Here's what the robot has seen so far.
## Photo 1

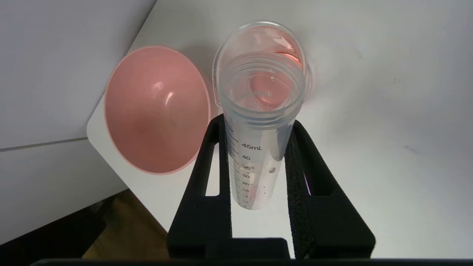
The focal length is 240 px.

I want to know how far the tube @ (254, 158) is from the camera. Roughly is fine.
113 millimetres
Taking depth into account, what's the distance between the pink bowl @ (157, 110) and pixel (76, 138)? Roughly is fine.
190 millimetres
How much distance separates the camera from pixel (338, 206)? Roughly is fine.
73 millimetres
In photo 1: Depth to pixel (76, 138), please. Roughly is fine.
417 millimetres
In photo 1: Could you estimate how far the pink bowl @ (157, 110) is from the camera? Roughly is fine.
340 millimetres
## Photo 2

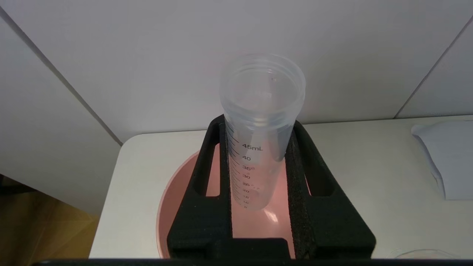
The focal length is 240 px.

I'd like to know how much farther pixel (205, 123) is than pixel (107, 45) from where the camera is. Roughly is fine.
106 millimetres
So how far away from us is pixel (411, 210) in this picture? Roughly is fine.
260 millimetres
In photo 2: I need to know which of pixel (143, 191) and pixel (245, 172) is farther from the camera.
pixel (143, 191)
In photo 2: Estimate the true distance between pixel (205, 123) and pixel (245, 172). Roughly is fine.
212 millimetres
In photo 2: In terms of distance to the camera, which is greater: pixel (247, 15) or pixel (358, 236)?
pixel (247, 15)
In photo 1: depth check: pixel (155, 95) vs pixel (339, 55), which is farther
pixel (155, 95)
